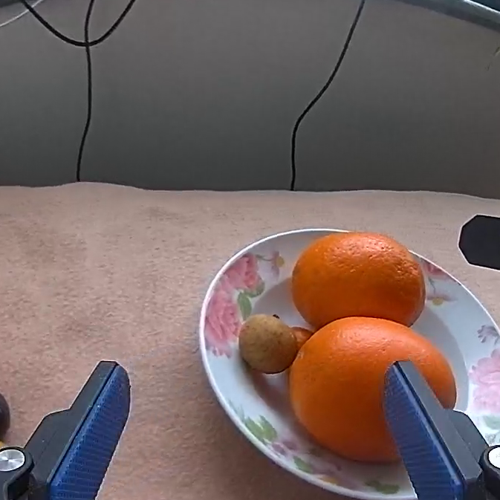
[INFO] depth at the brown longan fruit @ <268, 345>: 8.2 in
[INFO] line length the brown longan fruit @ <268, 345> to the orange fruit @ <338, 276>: 1.9 in
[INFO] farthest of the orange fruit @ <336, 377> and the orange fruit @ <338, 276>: the orange fruit @ <338, 276>
